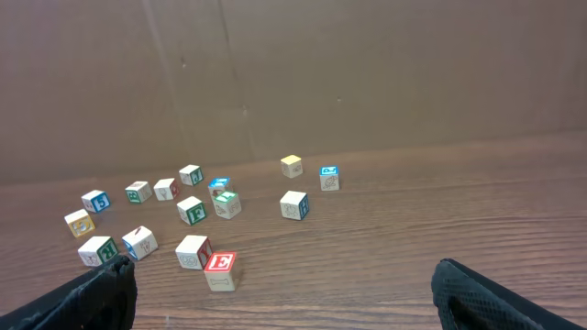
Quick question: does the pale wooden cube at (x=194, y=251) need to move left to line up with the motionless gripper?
no

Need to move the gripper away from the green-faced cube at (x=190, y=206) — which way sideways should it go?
right

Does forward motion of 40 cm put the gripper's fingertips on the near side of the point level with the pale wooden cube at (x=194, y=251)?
no

